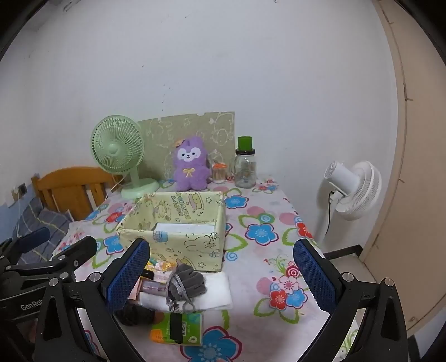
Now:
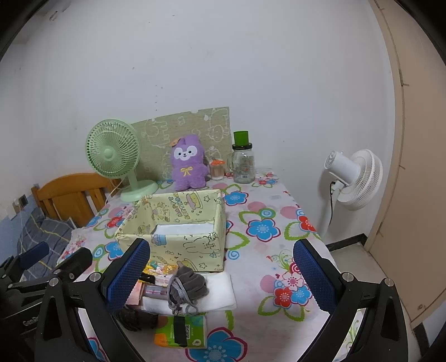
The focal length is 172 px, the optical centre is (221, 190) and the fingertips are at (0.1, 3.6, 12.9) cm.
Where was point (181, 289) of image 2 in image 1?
[180, 286]
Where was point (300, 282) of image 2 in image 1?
[295, 286]
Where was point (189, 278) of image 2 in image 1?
[188, 275]
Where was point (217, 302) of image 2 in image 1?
[214, 301]
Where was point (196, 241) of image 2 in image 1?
[197, 240]
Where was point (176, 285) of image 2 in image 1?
[175, 281]
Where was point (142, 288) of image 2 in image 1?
[139, 283]
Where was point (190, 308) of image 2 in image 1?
[187, 305]
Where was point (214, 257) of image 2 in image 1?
[213, 256]
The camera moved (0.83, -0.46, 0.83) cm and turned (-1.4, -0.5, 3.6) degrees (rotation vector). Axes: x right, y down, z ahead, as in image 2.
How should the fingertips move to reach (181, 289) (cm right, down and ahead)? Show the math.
Match in image 1: (180, 286)
Lens distortion: too large to triangulate
Depth by eye ≈ 21.0 cm
Right of the camera ≈ -5.6 cm
Down from the camera ≈ 14.1 cm
Offset = (right, down, depth) - fingertips = (-5.6, 14.1, 21.0) - (0.1, 3.6, 12.9) = (-5.7, 10.5, 8.1) cm
Between the fingers? no
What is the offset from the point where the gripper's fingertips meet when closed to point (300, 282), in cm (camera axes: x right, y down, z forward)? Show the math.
Match in image 1: (295, 286)
Lens distortion: too large to triangulate
Depth by eye ≈ 24.5 cm
Right of the camera ≈ 13.7 cm
Down from the camera ≈ 16.0 cm
Offset = (right, down, depth) - fingertips = (13.7, 16.0, 24.5) - (0.1, 3.6, 12.9) = (13.6, 12.4, 11.6) cm
Between the fingers? no
